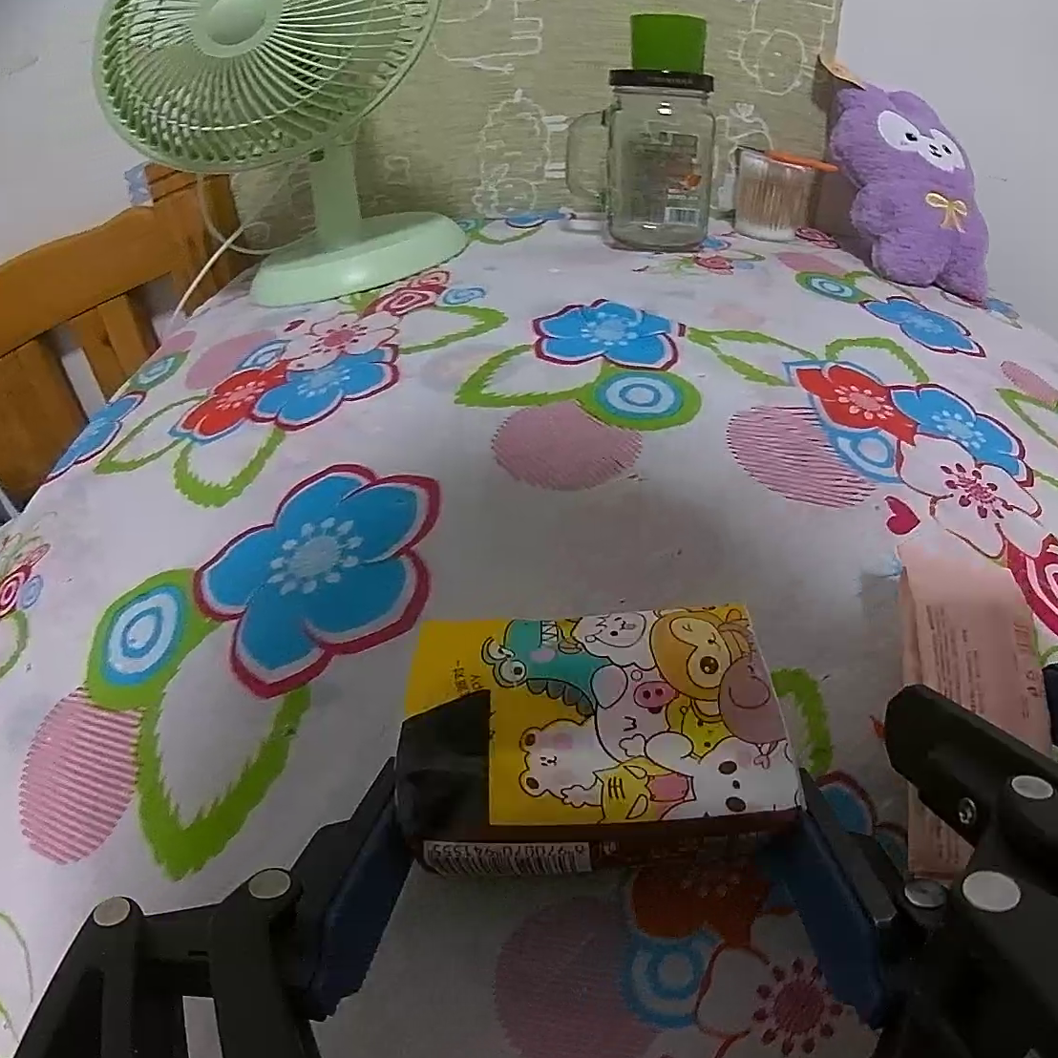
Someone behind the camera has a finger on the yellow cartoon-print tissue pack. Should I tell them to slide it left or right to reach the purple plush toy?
right
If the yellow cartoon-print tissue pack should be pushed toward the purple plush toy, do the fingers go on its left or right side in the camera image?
left
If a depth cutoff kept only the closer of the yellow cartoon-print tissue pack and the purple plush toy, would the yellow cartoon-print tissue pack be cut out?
no
